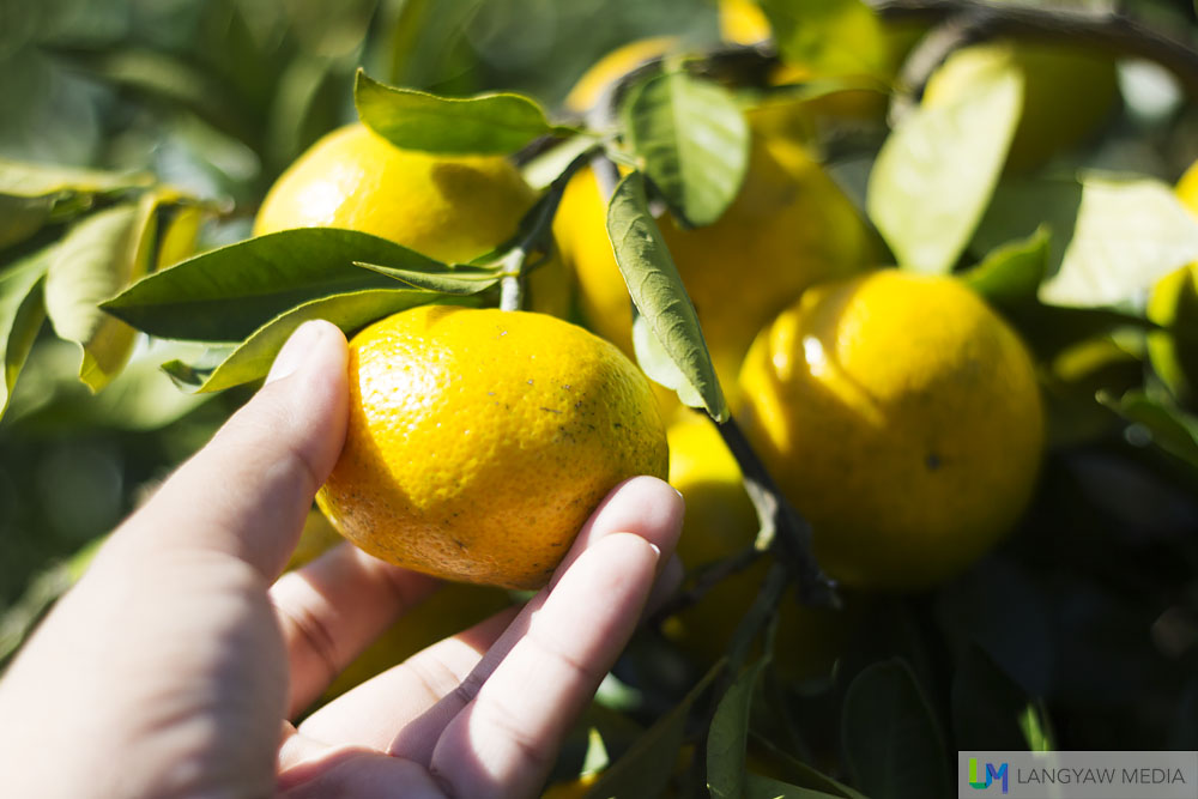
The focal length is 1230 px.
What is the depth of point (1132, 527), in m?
0.31
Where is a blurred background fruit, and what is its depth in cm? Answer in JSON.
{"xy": [896, 425], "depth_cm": 24.4}
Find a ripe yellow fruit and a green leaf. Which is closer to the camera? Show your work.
Ripe yellow fruit: at (484, 440), depth ≈ 19.8 cm
Green leaf: at (259, 283), depth ≈ 22.8 cm
Comparison: 19.8 < 22.8
Closer: ripe yellow fruit
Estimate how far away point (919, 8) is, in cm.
32.1
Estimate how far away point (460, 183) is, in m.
0.25
